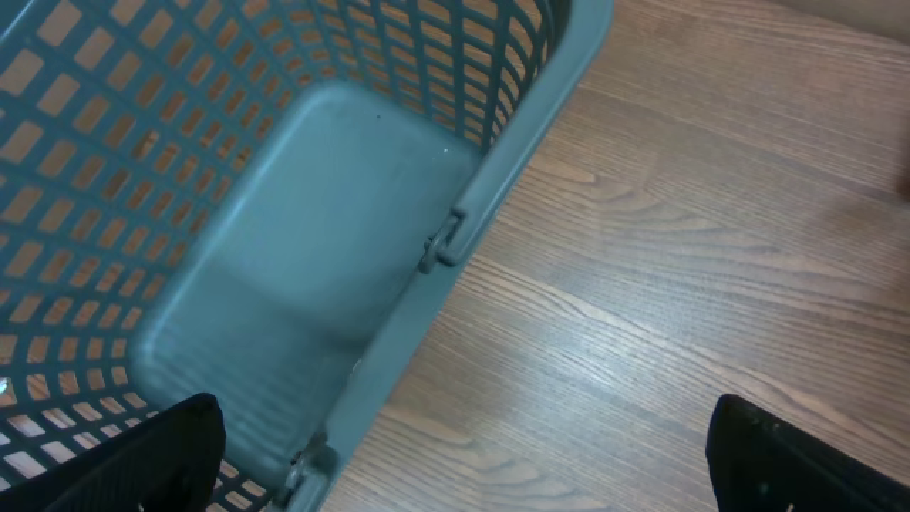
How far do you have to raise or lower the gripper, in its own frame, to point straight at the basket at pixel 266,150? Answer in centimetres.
Down: 3.5 centimetres.

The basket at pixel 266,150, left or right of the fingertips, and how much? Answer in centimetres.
Left: 19.3 centimetres.

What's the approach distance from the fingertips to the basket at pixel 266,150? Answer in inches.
Approx. 15.5 inches.

